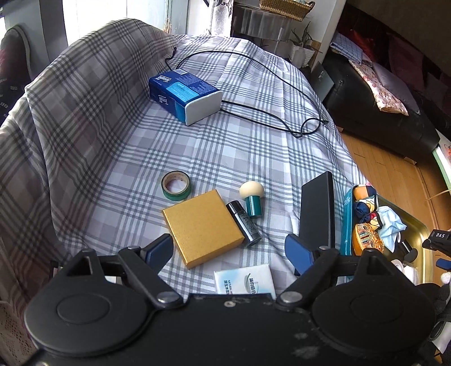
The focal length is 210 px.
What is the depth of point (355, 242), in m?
0.308
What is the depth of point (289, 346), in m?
0.040
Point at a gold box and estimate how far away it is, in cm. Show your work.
Pixel: (204, 230)
Endpoints: (190, 198), (216, 256)
Span in the image = √((216 - 190)² + (256 - 198)²) = 64 px
Real span ≈ 8.8 cm
Depth = focal length · real span / span in the image = 210 · 8.8 / 64 = 28.9 cm
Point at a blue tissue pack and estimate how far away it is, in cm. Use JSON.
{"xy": [183, 94], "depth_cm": 39.5}
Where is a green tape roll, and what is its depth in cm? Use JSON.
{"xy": [176, 174], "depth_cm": 34.2}
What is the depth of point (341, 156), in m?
0.490
